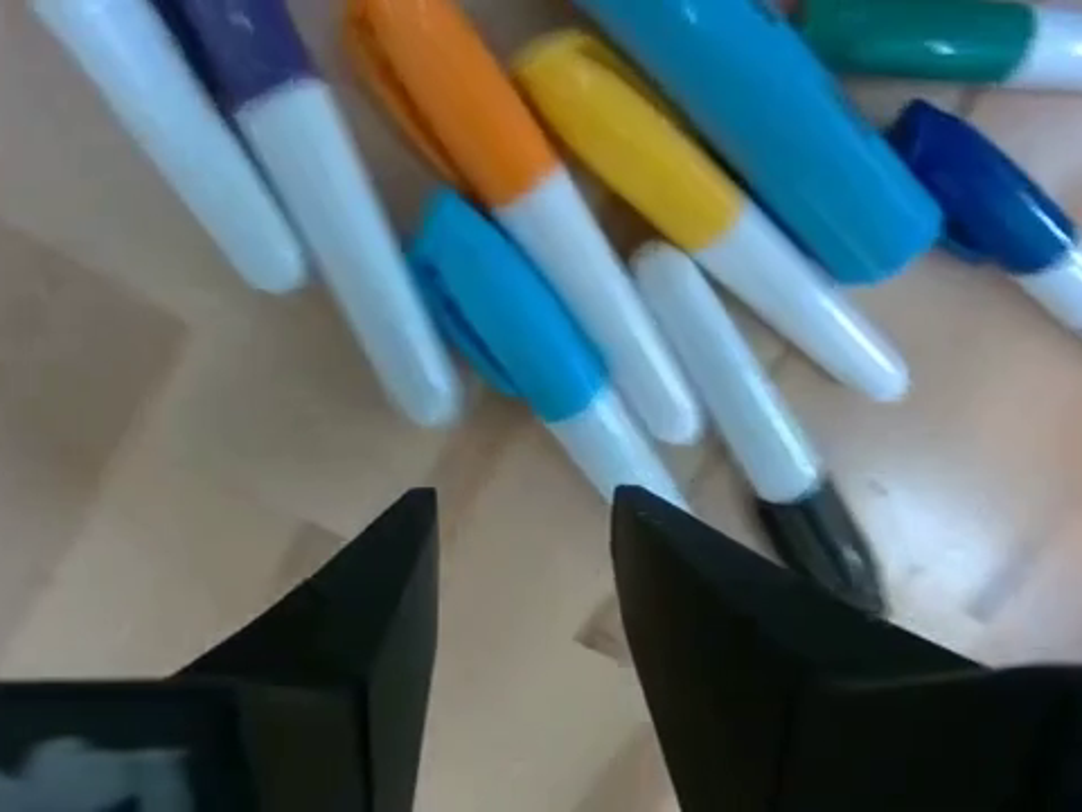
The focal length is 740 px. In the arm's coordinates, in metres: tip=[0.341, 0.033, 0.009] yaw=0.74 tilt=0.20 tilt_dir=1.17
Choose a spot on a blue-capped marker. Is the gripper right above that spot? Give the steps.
Blue-capped marker: pixel (508, 339)
Spot straight below the gripper: (514, 486)
Offset right in the picture: about -0.003 m
Offset up in the picture: about 0.027 m
Picture right, in the arm's axes = (cos(yaw), sin(yaw)) = (cos(0.74), sin(0.74)) = (0.738, 0.674)
Picture up, in the arm's axes = (-sin(yaw), cos(yaw)) = (-0.674, 0.738)
Move = offset right * picture right + offset up * picture up = -0.003 * (0.738, 0.674) + 0.027 * (-0.674, 0.738) = (-0.020, 0.018) m
Goal = tip + move = (0.341, 0.033) + (-0.020, 0.018) = (0.321, 0.051) m
Distance to move = sqrt((-0.020)^2 + 0.018^2) = 0.027 m
Lined up (within 0.02 m)? 0.027 >= 0.02, so no
